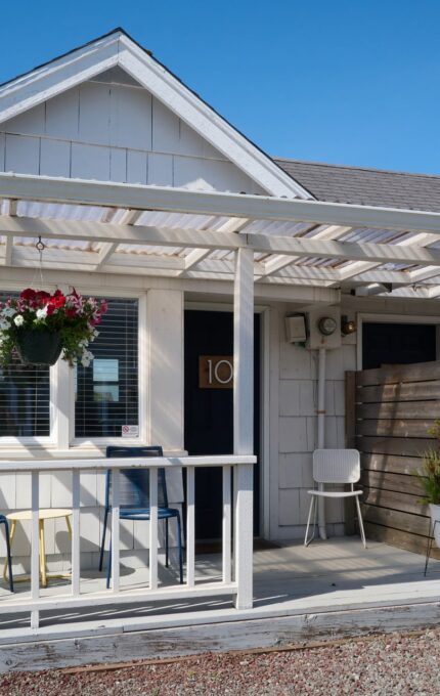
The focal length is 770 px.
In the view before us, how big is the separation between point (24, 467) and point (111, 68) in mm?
3552

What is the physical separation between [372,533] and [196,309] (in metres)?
2.36

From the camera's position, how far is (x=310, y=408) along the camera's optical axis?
260 inches

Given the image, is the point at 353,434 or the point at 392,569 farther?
the point at 353,434

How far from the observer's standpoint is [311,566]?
5359 millimetres

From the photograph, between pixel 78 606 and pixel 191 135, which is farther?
pixel 191 135

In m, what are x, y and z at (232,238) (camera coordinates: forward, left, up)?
(4.26, -0.07, 0.60)

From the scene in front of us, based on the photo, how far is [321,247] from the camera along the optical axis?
441 centimetres

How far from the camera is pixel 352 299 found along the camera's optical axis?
265 inches

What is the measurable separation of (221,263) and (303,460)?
6.53 feet

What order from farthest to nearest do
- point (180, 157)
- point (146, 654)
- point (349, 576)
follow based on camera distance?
point (180, 157)
point (349, 576)
point (146, 654)

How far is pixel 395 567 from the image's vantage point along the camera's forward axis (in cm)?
532

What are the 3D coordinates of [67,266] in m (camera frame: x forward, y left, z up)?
(5.28, 1.04, 0.56)

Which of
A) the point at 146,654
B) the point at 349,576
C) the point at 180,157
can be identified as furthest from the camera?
the point at 180,157

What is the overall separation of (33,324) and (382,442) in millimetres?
3328

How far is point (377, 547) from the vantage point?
6.12 metres

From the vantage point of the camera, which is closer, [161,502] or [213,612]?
[213,612]

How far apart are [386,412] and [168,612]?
282 centimetres

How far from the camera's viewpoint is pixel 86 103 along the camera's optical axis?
6.11 meters

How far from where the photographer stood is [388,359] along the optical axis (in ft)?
23.2

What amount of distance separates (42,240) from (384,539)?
3563mm

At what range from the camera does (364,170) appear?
8.57 m

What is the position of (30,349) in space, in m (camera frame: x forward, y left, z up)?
(4.09, 1.00, -0.01)
